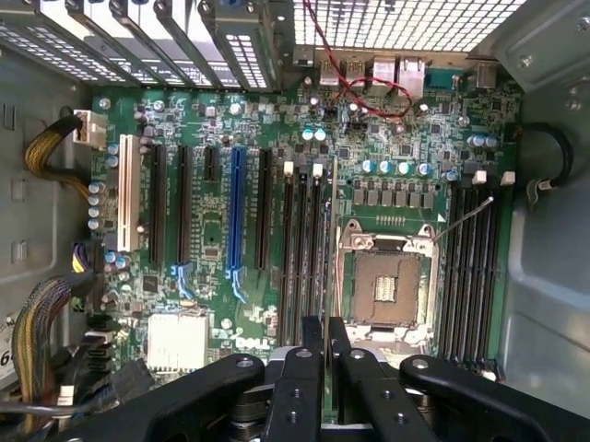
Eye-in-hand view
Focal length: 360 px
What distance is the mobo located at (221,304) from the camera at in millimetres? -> 283mm
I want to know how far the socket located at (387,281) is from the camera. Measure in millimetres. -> 276mm
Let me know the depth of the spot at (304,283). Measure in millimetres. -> 278mm
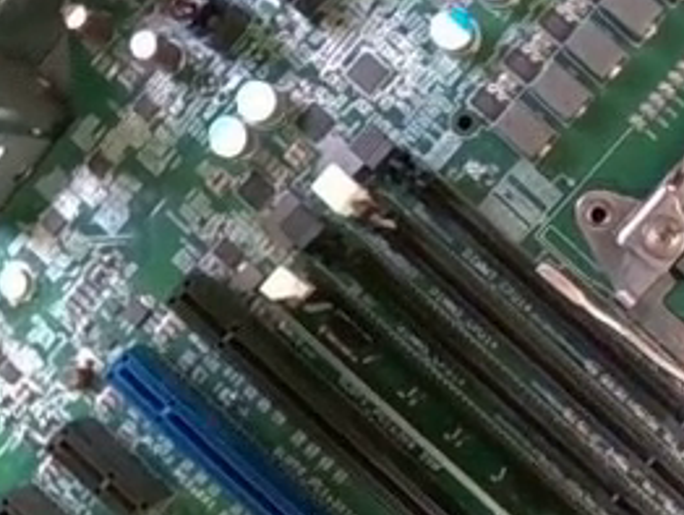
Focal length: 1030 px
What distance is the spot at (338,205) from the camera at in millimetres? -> 195mm
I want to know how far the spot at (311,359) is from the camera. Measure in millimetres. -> 216mm
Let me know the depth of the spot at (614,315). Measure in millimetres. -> 201mm
